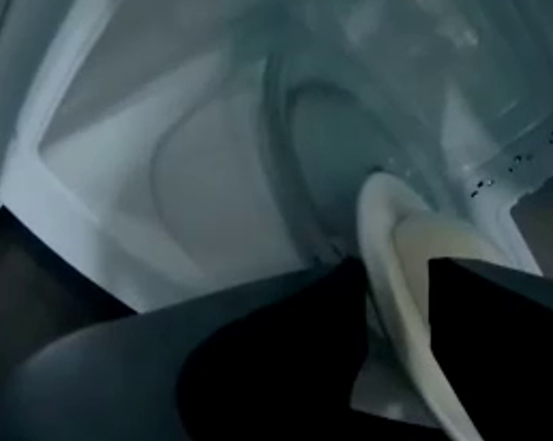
**Question:** Tell me the distance from the viewpoint to the surface at [116, 157]. [centimeters]
**Answer:** 9.1 centimeters

**Question:** Tell me the distance from the viewpoint to the surface at [549, 138]. [centimeters]
**Answer:** 25.4 centimeters

**Question:** Tell me the distance from the viewpoint to the surface at [204, 125]. [centimeters]
**Answer:** 12.1 centimeters

**Question:** Tell me the distance from the viewpoint to the surface at [238, 165]. [centimeters]
**Answer:** 12.6 centimeters

**Question:** Tell me the distance from the viewpoint to the surface at [521, 73]. [centimeters]
**Answer:** 24.3 centimeters

**Question:** Tell me the distance from the viewpoint to the surface at [172, 95]. [centimeters]
**Answer:** 11.3 centimeters

